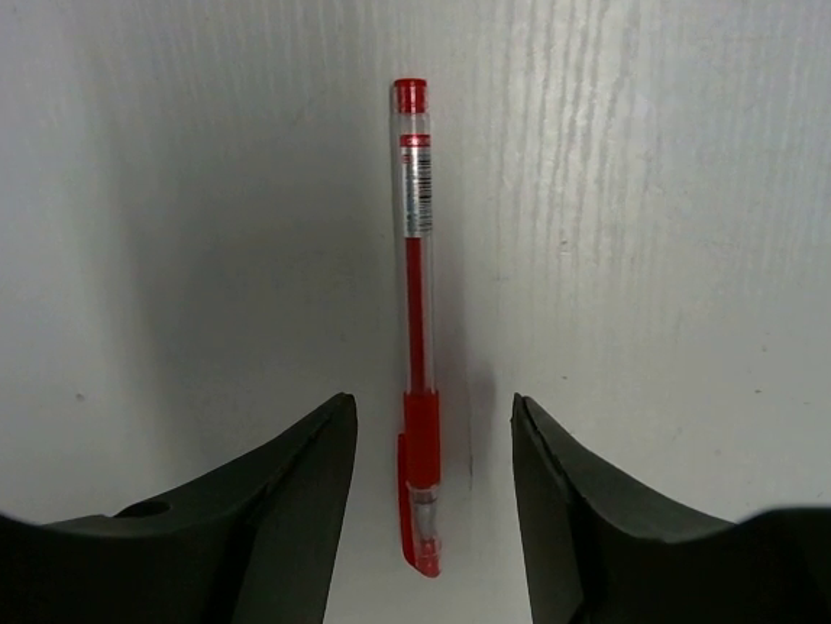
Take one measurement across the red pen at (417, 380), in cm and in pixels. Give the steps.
Actual span ≈ 14.8 cm
Edges: (413, 78), (420, 572)
Span in the image = √((420 - 413)² + (572 - 78)²) = 494 px
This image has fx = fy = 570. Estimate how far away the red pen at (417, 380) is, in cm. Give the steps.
Distance from the camera = focal length · actual span / span in the image = 570 · 14.8 / 494 = 17.1 cm
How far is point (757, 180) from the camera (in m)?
0.153
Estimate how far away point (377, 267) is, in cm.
15.7
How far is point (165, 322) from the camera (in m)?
0.160
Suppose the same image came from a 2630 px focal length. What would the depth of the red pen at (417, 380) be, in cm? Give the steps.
Distance from the camera = focal length · actual span / span in the image = 2630 · 14.8 / 494 = 78.8 cm
